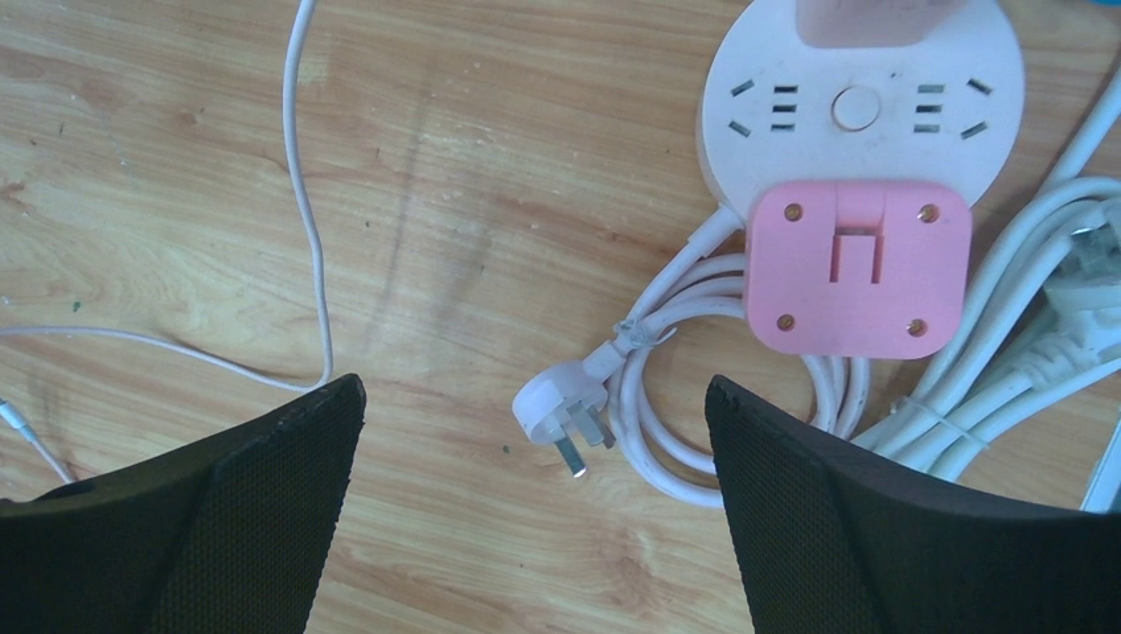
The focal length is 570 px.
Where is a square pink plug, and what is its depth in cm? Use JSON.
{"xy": [858, 271], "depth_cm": 18.0}
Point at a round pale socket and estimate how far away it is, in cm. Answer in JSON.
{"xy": [861, 99], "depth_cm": 18.8}
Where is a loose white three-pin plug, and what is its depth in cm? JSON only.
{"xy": [561, 403], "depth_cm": 21.2}
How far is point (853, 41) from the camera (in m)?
0.18
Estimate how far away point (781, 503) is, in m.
0.10
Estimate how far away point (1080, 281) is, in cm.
18.2
